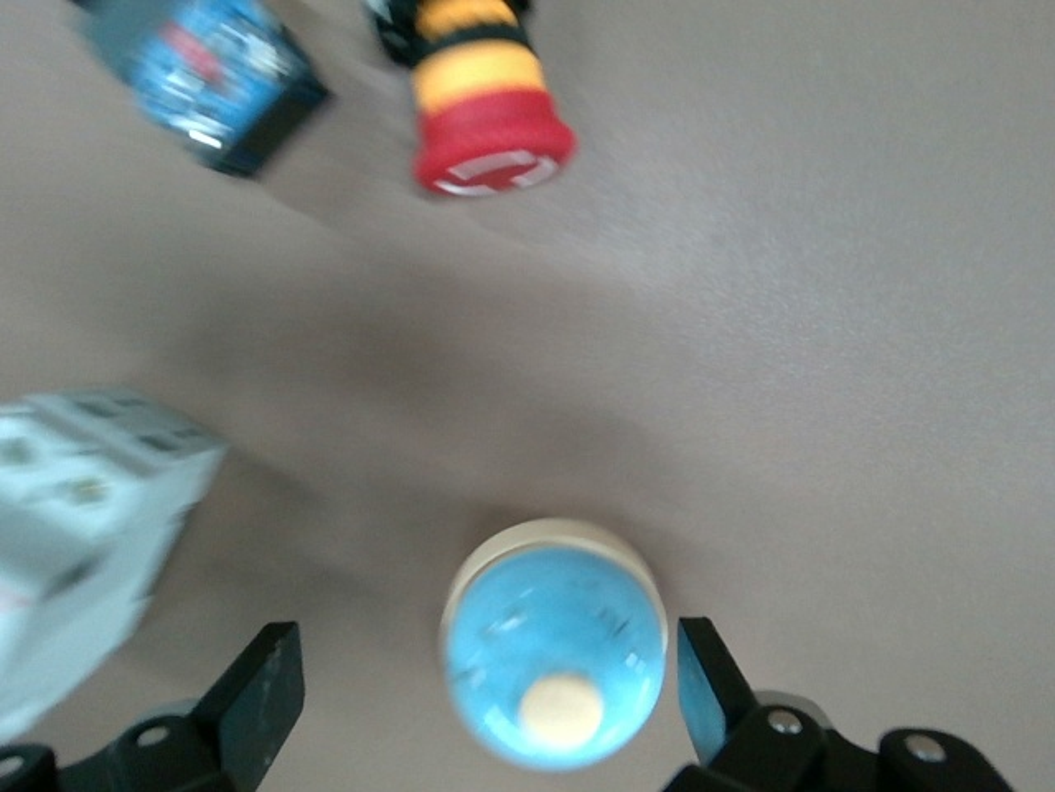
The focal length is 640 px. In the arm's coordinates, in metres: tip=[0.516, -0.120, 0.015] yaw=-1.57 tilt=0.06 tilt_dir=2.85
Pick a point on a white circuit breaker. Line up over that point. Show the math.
White circuit breaker: pixel (104, 471)
Spot straight below the gripper: (488, 630)
Error right in the image ≈ -0.085 m
Error up in the image ≈ 0.047 m
Image right, in the arm's axes = (cos(yaw), sin(yaw)) = (cos(-1.57), sin(-1.57)) = (0.001, -1.000)
Image up, in the arm's axes = (-sin(yaw), cos(yaw)) = (1.000, 0.001)
Move = error right × image right + error up × image up = -0.085 × (0.001, -1.000) + 0.047 × (1.000, 0.001) = (0.047, 0.085) m
New position = tip + move = (0.516, -0.120) + (0.047, 0.085) = (0.563, -0.035) m
Distance to move = √(0.047² + 0.085²) = 0.097 m
Lined up to begin with (within 0.02 m)? 0.097 ≥ 0.02, so no
